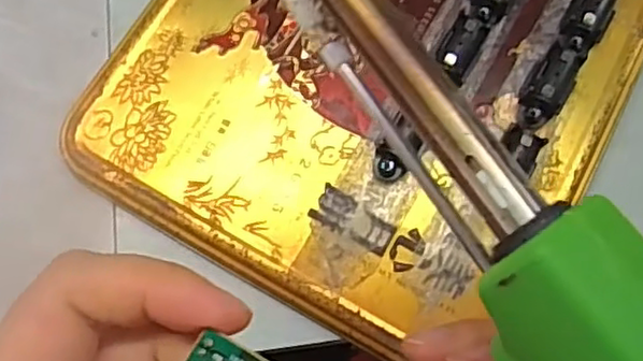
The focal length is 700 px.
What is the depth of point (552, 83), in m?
0.275
